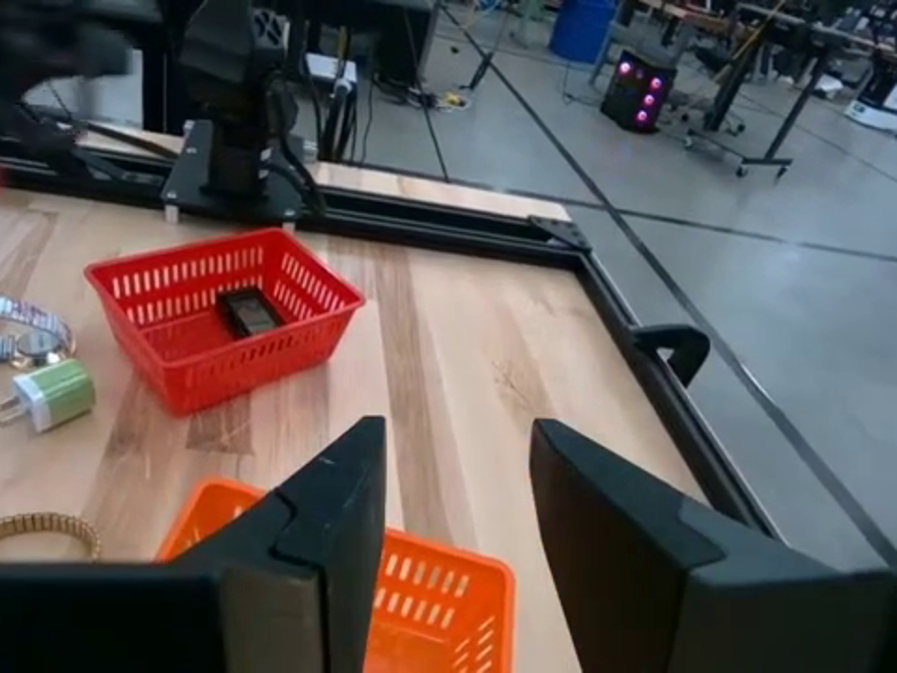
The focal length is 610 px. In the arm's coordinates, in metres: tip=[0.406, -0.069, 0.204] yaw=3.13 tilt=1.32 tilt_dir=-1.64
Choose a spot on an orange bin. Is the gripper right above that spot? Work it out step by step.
Orange bin: at (402, 589)
Spot straight below the gripper: below the image
Offset right in the image ≈ 0.033 m
Offset up in the image ≈ 0.092 m
Image right, in the arm's axes = (cos(yaw), sin(yaw)) = (cos(3.13), sin(3.13)) = (-1.000, 0.012)
Image up, in the arm's axes = (-sin(yaw), cos(yaw)) = (-0.012, -1.000)
Move = offset right * image right + offset up * image up = 0.033 * (-1.000, 0.012) + 0.092 * (-0.012, -1.000) = (-0.034, -0.092) m
New position = tip + move = (0.406, -0.069) + (-0.034, -0.092) = (0.372, -0.161) m
Distance to move = sqrt((-0.034)^2 + (-0.092)^2) = 0.098 m
Lined up (within 0.02 m)? 0.098 >= 0.02, so no
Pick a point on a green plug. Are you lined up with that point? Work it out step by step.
Green plug: at (47, 393)
Spot straight below the gripper: below the image
Offset right in the image ≈ -0.175 m
Offset up in the image ≈ 0.185 m
Image right, in the arm's axes = (cos(yaw), sin(yaw)) = (cos(3.13), sin(3.13)) = (-1.000, 0.012)
Image up, in the arm's axes = (-sin(yaw), cos(yaw)) = (-0.012, -1.000)
Move = offset right * image right + offset up * image up = -0.175 * (-1.000, 0.012) + 0.185 * (-0.012, -1.000) = (0.173, -0.187) m
New position = tip + move = (0.406, -0.069) + (0.173, -0.187) = (0.579, -0.256) m
Distance to move = sqrt(0.173^2 + (-0.187)^2) = 0.255 m
Lined up (within 0.02 m)? 0.255 >= 0.02, so no
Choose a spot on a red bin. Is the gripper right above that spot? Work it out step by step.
Red bin: at (227, 309)
Spot straight below the gripper: below the image
Offset right in the image ≈ -0.104 m
Offset up in the image ≈ 0.316 m
Image right, in the arm's axes = (cos(yaw), sin(yaw)) = (cos(3.13), sin(3.13)) = (-1.000, 0.012)
Image up, in the arm's axes = (-sin(yaw), cos(yaw)) = (-0.012, -1.000)
Move = offset right * image right + offset up * image up = -0.104 * (-1.000, 0.012) + 0.316 * (-0.012, -1.000) = (0.100, -0.317) m
New position = tip + move = (0.406, -0.069) + (0.100, -0.317) = (0.506, -0.386) m
Distance to move = sqrt(0.100^2 + (-0.317)^2) = 0.332 m
Lined up (within 0.02 m)? 0.332 >= 0.02, so no
